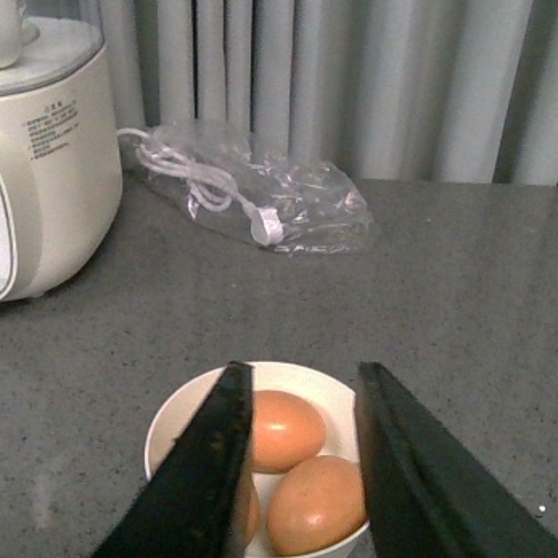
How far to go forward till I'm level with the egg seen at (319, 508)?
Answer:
10.7 cm.
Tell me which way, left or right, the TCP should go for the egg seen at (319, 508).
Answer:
Right.
